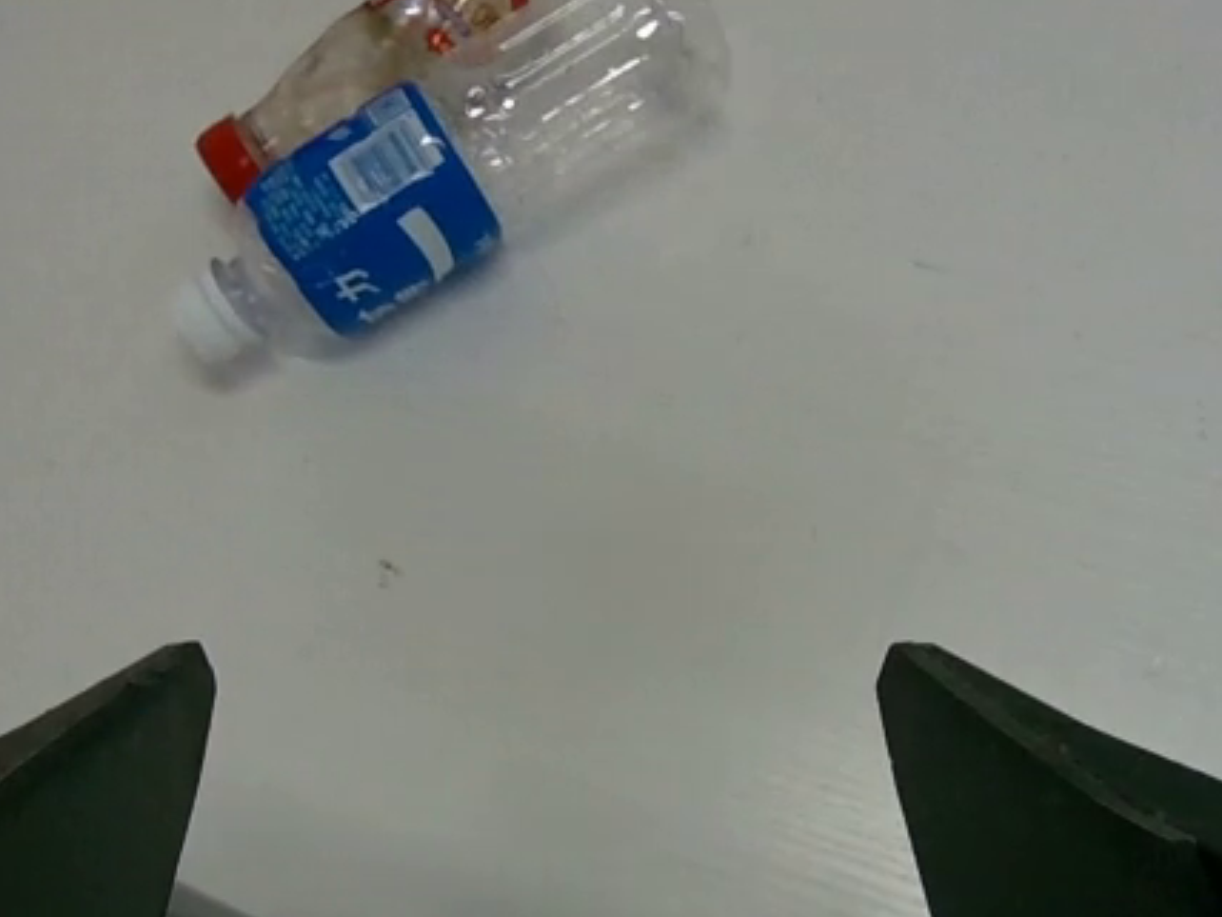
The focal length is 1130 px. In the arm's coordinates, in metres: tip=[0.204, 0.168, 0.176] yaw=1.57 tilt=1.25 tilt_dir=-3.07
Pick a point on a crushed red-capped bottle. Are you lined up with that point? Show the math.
Crushed red-capped bottle: pixel (349, 64)
Spot straight below the gripper: (705, 829)
Gap right in the picture ≈ -0.114 m
Gap up in the picture ≈ 0.281 m
Picture right, in the arm's axes = (cos(yaw), sin(yaw)) = (cos(1.57), sin(1.57)) = (0.001, 1.000)
Picture up, in the arm's axes = (-sin(yaw), cos(yaw)) = (-1.000, 0.001)
Move = gap right × picture right + gap up × picture up = -0.114 × (0.001, 1.000) + 0.281 × (-1.000, 0.001) = (-0.281, -0.114) m
Target = tip + move = (0.204, 0.168) + (-0.281, -0.114) = (-0.077, 0.054) m
Distance to move = √((-0.281)² + (-0.114)²) = 0.303 m
Lined up (within 0.02 m)? 0.303 ≥ 0.02, so no
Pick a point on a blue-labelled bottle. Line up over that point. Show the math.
Blue-labelled bottle: pixel (458, 167)
Spot straight below the gripper: (705, 829)
Gap right in the picture ≈ -0.061 m
Gap up in the picture ≈ 0.203 m
Picture right, in the arm's axes = (cos(yaw), sin(yaw)) = (cos(1.57), sin(1.57)) = (0.001, 1.000)
Picture up, in the arm's axes = (-sin(yaw), cos(yaw)) = (-1.000, 0.001)
Move = gap right × picture right + gap up × picture up = -0.061 × (0.001, 1.000) + 0.203 × (-1.000, 0.001) = (-0.203, -0.061) m
Target = tip + move = (0.204, 0.168) + (-0.203, -0.061) = (0.001, 0.107) m
Distance to move = √((-0.203)² + (-0.061)²) = 0.212 m
Lined up already (within 0.02 m)? 0.212 ≥ 0.02, so no
